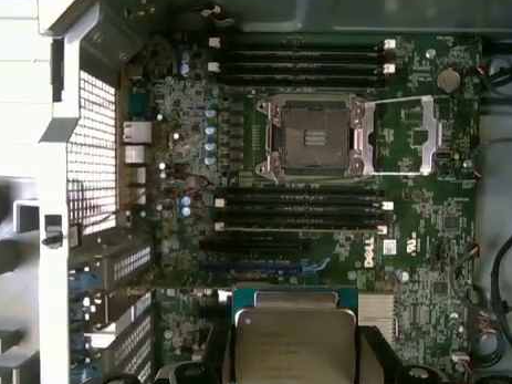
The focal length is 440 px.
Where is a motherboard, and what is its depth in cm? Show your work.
Pixel: (309, 164)
Edge pixels: (130, 198), (475, 206)
Span in pixels = √((475 - 130)² + (206 - 198)²) = 345 px
Physical span ≈ 30.1 cm
Distance from the camera = focal length × physical span / span in pixels = 440 × 30.1 / 345 = 38.4 cm
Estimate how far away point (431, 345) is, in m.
0.391
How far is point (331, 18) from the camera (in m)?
0.352
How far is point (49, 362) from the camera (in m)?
0.248
